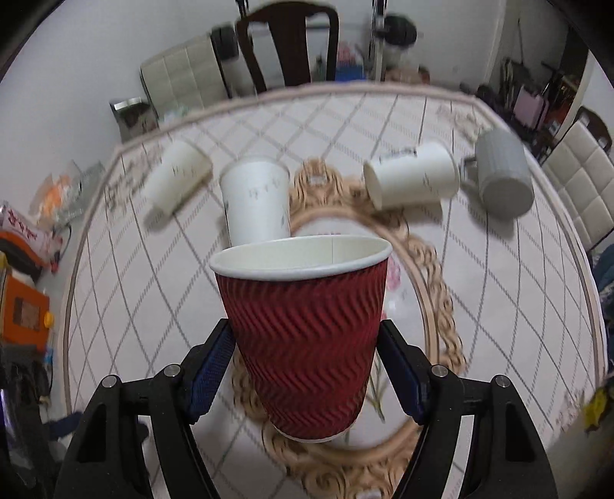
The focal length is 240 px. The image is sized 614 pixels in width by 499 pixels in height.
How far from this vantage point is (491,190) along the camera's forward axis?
0.204 metres

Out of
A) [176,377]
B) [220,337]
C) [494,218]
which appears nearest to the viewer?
[176,377]

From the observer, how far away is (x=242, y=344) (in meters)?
0.093

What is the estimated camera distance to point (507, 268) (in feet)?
0.664

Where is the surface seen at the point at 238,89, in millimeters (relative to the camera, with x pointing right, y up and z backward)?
(-588, 1512, -1629)

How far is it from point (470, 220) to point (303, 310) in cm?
26.4

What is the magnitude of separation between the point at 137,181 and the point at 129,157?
0.126 metres

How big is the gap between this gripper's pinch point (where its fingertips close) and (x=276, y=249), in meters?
0.054

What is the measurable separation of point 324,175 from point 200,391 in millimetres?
261

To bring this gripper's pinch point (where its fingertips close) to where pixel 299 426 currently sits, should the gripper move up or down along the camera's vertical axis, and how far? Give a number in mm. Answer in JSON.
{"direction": "down", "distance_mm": 46}

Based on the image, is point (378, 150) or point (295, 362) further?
point (378, 150)

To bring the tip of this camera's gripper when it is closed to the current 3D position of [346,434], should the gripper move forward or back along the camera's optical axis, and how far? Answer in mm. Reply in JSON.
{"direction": "forward", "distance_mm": 30}

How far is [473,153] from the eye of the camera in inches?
11.17

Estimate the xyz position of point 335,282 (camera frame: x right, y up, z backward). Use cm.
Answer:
(1.0, -0.7, -7.4)

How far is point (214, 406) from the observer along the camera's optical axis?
0.177 metres

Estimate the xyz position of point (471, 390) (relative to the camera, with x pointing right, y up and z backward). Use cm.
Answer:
(5.8, -4.6, -5.8)

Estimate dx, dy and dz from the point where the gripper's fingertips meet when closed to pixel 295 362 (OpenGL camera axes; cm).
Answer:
(-0.5, -0.2, 4.6)

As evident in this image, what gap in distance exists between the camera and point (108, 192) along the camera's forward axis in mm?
326

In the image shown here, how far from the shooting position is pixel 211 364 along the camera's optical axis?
0.260 ft

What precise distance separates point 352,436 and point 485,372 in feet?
0.468

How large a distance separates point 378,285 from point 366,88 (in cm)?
46.8

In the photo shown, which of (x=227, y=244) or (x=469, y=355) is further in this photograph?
(x=227, y=244)

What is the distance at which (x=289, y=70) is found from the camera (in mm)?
765

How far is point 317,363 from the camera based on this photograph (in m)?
0.083

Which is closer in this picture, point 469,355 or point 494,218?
point 469,355

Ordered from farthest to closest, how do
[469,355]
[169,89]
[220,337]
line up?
[169,89] > [469,355] > [220,337]

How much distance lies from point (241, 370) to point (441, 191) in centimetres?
25.8
